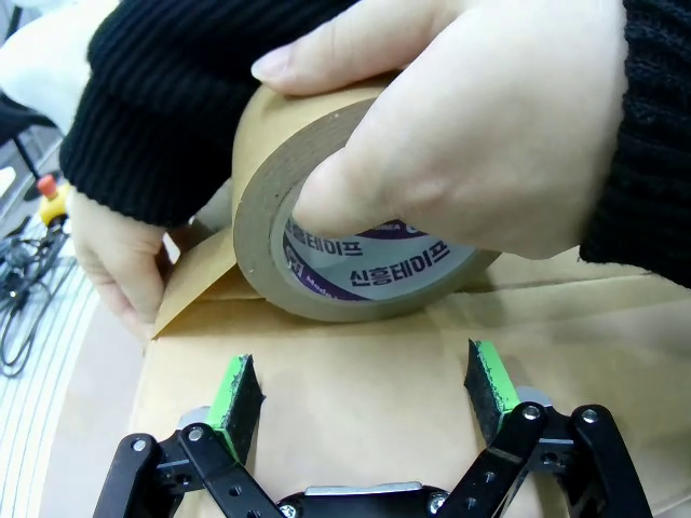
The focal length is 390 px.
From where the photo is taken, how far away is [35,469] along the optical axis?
0.388m

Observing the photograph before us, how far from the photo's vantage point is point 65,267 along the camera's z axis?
0.640m

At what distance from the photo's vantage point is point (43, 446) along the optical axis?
16.45 inches

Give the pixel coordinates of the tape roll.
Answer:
[356,260]

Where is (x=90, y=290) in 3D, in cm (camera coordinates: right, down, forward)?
(-44.5, 3.5, 60.7)

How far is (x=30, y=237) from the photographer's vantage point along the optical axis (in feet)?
2.407

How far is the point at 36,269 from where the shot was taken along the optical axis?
2.109 feet

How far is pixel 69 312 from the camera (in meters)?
0.584

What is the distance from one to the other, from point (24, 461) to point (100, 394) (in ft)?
1.066

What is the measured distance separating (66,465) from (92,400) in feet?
0.222

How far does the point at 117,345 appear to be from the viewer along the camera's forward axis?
0.336m

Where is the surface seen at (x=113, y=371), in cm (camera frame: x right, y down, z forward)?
(-20.8, 9.3, 31.4)

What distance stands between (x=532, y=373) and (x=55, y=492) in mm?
365

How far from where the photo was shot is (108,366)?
0.320 m
